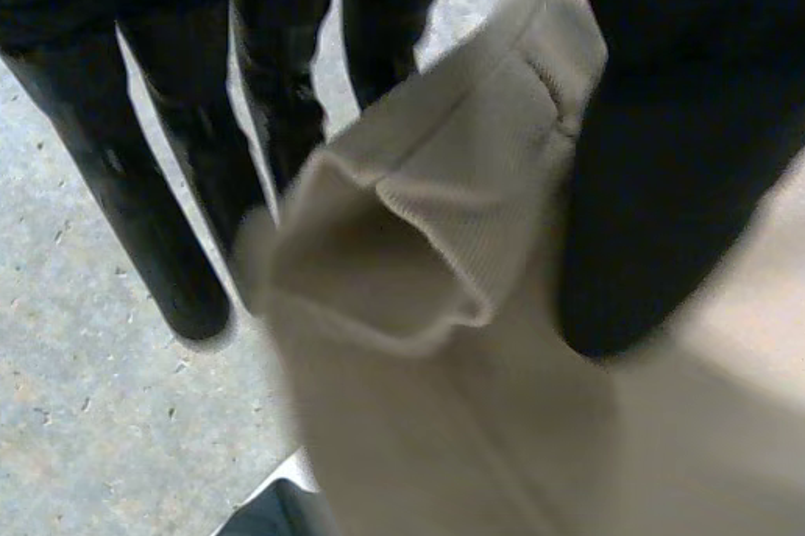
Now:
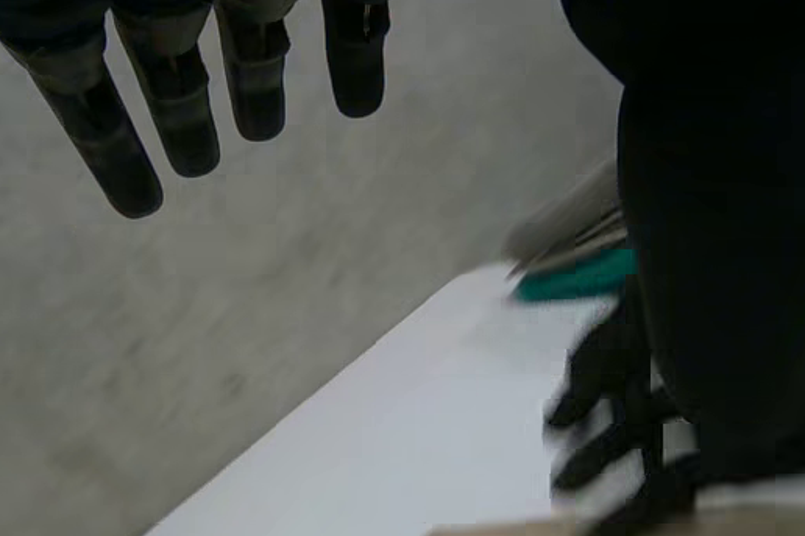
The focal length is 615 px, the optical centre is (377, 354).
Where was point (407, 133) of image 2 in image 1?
out of view
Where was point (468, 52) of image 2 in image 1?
out of view
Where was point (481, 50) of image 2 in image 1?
out of view
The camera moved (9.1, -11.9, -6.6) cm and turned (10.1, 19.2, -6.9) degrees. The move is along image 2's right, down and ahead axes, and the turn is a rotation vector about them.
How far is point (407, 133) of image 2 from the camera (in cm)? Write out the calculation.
In image 1: out of view, so can't triangulate
Depth ~ 89.6 cm
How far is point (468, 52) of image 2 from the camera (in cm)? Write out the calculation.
In image 1: out of view, so can't triangulate
Depth ~ 98.8 cm
